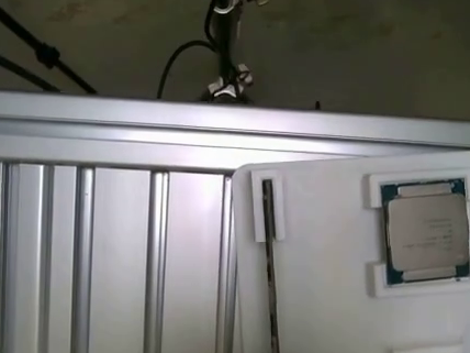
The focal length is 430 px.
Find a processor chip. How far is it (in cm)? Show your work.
Pixel: (425, 212)
Edge pixels: (422, 183), (430, 279)
Size in pixels = sqrt((430 - 422)^2 + (279 - 183)^2) = 96 px
Physical size ≈ 5.0 cm
Distance from the camera = focal length * physical size / size in pixels = 430 * 5.0 / 96 = 22.4 cm
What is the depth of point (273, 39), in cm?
107.2
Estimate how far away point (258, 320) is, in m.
0.23
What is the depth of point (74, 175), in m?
0.23
